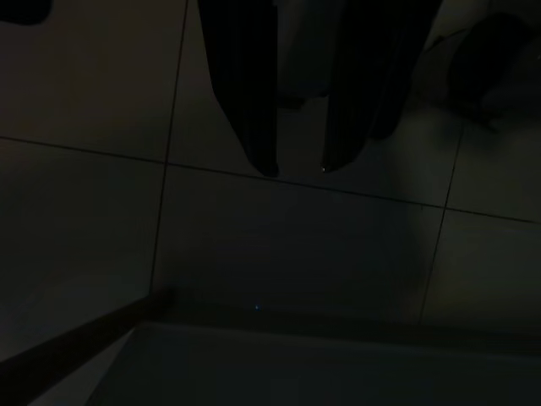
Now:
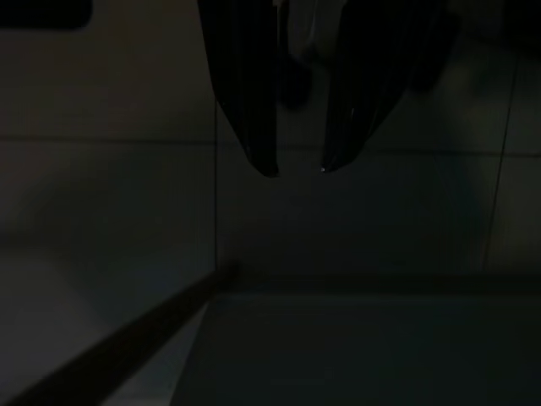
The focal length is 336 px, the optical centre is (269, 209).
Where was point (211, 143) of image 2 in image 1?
[161, 162]
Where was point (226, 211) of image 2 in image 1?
[169, 233]
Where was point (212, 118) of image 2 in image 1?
[165, 137]
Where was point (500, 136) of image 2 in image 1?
[444, 190]
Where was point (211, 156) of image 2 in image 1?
[160, 175]
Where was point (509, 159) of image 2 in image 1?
[451, 212]
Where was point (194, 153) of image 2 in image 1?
[142, 170]
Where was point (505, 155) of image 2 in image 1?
[448, 208]
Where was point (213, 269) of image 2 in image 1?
[147, 294]
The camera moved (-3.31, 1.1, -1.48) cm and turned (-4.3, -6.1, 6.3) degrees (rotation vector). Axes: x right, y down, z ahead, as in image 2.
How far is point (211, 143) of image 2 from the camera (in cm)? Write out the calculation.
Same point in image 1: (161, 162)
Lens distortion: small
Without the rotation = (161, 162) rotated by (4.3, 6.1, -6.3) degrees = (192, 148)
Disparity in x = 192 - 211 = -19 px
Pixels from centre = 192 - 269 = -77 px
Depth = (focal length × move right - pixels from centre × move ahead) / disparity = (336 × (-3.31) - (-77) × (-1.48)) / (-19) = (-1112.16 - 113.96) / (-19) = -1226.12 / (-19) = 64.5 cm
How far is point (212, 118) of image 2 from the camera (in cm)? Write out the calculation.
Same point in image 1: (165, 137)
Lens distortion: small
Without the rotation = (165, 137) rotated by (4.3, 6.1, -6.3) degrees = (193, 122)
Disparity in x = 193 - 212 = -19 px
Pixels from centre = 193 - 269 = -76 px
Depth = (focal length × move right - pixels from centre × move ahead) / disparity = (336 × (-3.31) - (-76) × (-1.48)) / (-19) = (-1112.16 - 112.48) / (-19) = -1224.64 / (-19) = 64.5 cm
